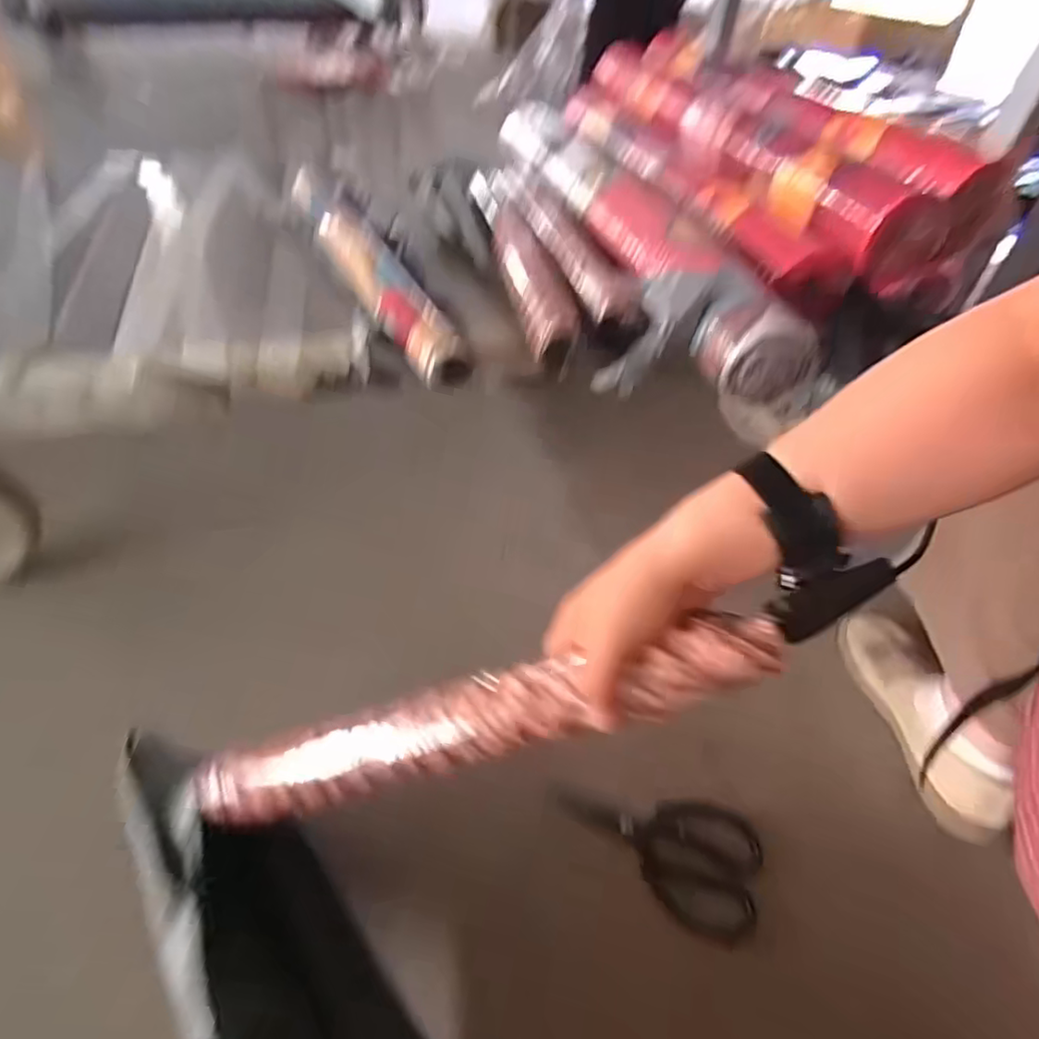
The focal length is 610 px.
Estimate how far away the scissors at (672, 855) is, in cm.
58.8
